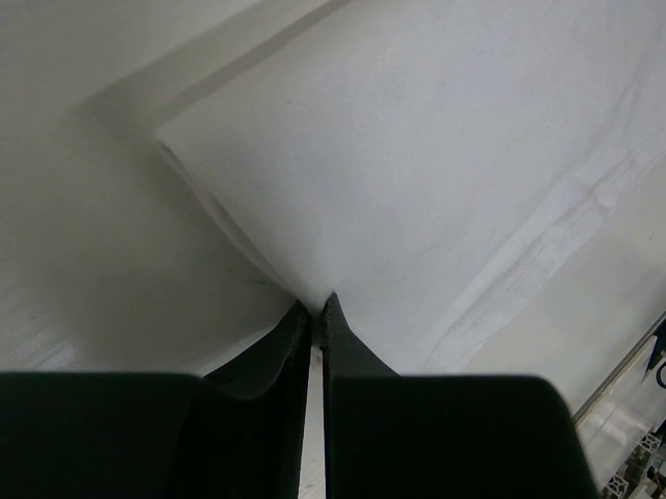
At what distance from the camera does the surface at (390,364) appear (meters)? 0.190 meters.
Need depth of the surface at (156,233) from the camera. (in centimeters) 10.5 centimeters, roughly.
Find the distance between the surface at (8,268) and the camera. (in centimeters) Depth: 9.1 centimeters.
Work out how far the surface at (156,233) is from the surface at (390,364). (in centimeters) ~12.5 centimeters
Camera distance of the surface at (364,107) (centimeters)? Maybe 12.8 centimeters.
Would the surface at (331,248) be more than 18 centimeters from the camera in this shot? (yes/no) no
